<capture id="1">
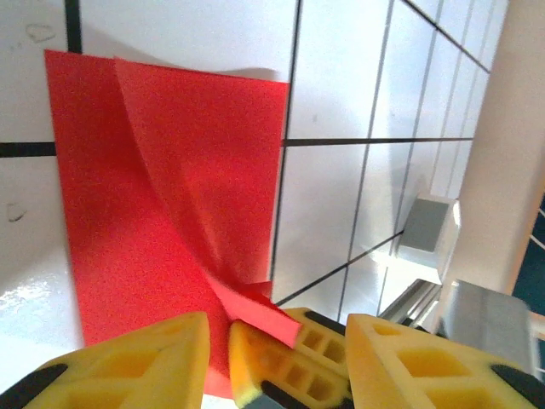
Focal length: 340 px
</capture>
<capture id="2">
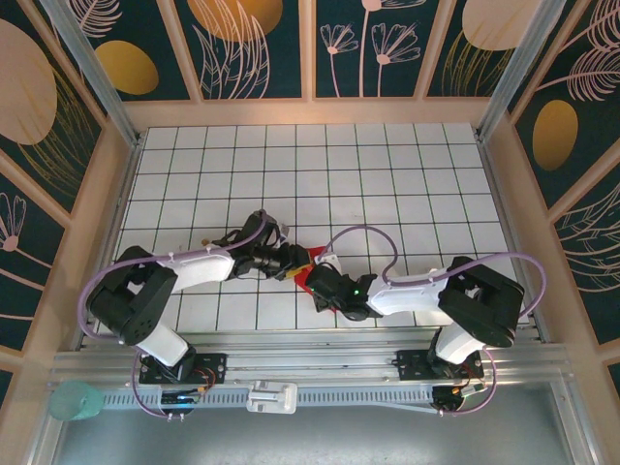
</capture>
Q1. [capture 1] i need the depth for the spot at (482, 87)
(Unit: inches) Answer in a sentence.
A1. The camera is 19.9 inches from the spot at (482, 87).

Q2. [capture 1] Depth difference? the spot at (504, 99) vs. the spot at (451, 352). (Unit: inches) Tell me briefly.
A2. Around 18.9 inches deeper.

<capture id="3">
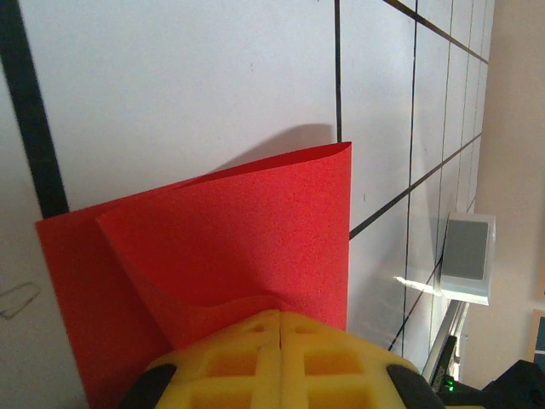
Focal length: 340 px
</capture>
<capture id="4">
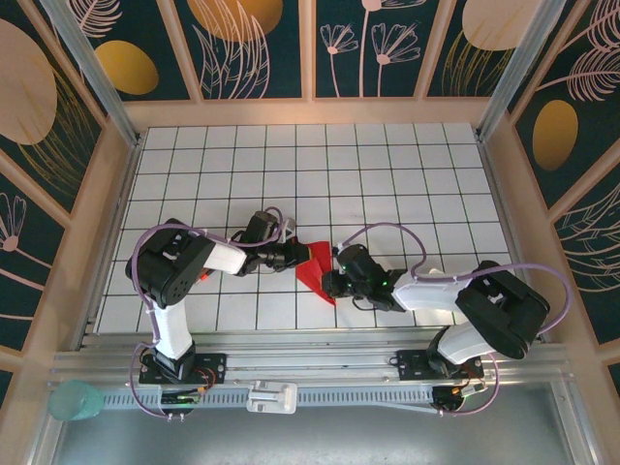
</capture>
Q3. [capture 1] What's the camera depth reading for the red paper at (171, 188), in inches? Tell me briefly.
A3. Looks like 5.1 inches.

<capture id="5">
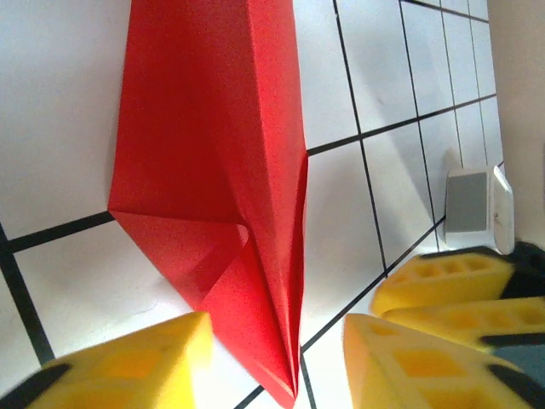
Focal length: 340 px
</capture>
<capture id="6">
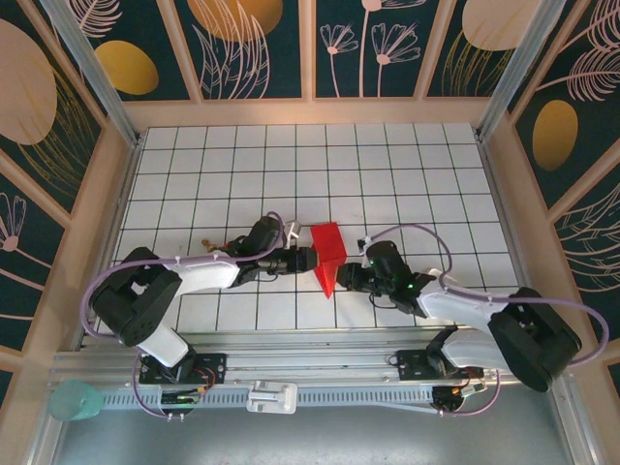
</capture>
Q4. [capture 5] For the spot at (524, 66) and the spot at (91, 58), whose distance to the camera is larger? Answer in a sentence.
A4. The spot at (524, 66) is farther.

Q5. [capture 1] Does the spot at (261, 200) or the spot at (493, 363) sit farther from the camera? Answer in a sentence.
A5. The farther one is the spot at (261, 200).

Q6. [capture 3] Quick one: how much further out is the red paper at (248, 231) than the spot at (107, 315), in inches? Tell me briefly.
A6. 0.9 inches.

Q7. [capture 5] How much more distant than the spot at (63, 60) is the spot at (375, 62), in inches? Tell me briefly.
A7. Roughly 5.5 inches farther from the camera.

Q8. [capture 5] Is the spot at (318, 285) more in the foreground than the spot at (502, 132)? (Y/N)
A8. Y.

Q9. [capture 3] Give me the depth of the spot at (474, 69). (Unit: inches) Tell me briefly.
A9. 15.4 inches from the camera.

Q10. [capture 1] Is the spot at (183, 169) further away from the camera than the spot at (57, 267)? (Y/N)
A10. Y.

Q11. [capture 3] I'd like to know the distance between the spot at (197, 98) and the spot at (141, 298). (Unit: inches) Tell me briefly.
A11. Looks like 1.7 inches.

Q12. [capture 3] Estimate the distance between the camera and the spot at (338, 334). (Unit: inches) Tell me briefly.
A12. 3.0 inches or so.

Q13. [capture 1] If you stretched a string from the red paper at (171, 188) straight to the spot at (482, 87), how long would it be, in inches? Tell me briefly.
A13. Just about 21.6 inches.

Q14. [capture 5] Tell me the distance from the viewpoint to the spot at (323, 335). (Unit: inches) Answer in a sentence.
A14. It's roughly 7.7 inches from the lens.

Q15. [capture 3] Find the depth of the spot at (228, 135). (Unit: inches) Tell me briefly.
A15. 3.2 inches.

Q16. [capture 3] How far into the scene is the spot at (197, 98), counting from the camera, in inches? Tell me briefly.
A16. Close to 2.9 inches.

